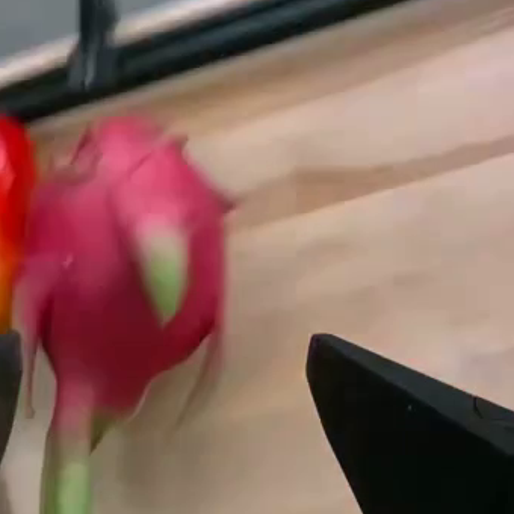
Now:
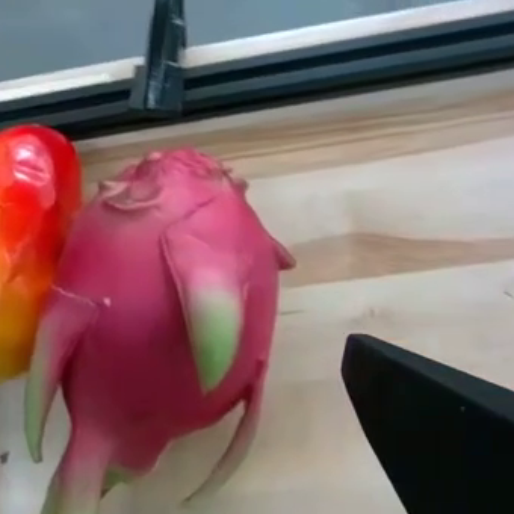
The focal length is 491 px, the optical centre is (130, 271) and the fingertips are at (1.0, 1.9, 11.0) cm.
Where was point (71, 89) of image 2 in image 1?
[13, 77]
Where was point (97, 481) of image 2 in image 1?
[86, 425]
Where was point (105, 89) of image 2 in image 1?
[44, 73]
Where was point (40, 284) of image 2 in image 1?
[9, 260]
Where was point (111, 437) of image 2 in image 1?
[92, 385]
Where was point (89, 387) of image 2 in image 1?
[66, 343]
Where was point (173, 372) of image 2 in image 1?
[134, 316]
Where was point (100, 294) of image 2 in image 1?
[61, 258]
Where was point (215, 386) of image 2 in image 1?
[170, 318]
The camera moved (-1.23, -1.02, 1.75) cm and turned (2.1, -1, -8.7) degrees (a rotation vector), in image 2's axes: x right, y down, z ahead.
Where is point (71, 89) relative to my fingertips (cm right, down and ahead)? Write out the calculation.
Same point in image 1: (13, 77)
Lens distortion: small
Without the rotation = (13, 77) rotated by (-2.1, 1, 8.7) degrees = (52, 84)
Shift in x = 52 - 71 = -19 px
Pixels from centre = 52 - 130 = -78 px
Depth = (focal length · move right - pixels from centre · move ahead) / shift = (491 · (-1.23) - (-78) · 1.75) / (-19) = (-603.93 - (-136.5)) / (-19) = -467.43 / (-19) = 24.6 cm
Right of the camera = (x - centre x) · depth / focal length = (71 - 130) · 24.6 / 491 = -3.0 cm
Down from the camera = (y - centre y) · depth / focal length = (89 - 271) · 24.6 / 491 = -9.1 cm
Offset = (right, down, depth) - fingertips = (-3.0, -9.1, 24.6) - (1.0, 1.9, 11.0) = (-4.0, -11.0, 13.6) cm
Would the fingertips close on that exact spot? no
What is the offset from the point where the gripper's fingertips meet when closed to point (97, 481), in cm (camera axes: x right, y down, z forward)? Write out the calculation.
Same point in image 1: (86, 425)
Lens distortion: small
Without the rotation = (86, 425) rotated by (-2.1, 1, 8.7) degrees = (70, 437)
Shift in y = 437 - 481 = -44 px
Pixels from centre = 437 - 271 = 166 px
Depth = (focal length · move down - pixels from centre · move ahead) / shift = (491 · (-1.02) - 166 · 1.75) / (-44) = (-500.82 - 290.5) / (-44) = -791.32 / (-44) = 18.0 cm
Right of the camera = (x - centre x) · depth / focal length = (97 - 130) · 18.0 / 491 = -1.2 cm
Down from the camera = (y - centre y) · depth / focal length = (481 - 271) · 18.0 / 491 = 7.7 cm
Offset = (right, down, depth) - fingertips = (-1.2, 7.7, 18.0) - (1.0, 1.9, 11.0) = (-2.2, 5.8, 7.0) cm
Would the fingertips close on that exact spot? no
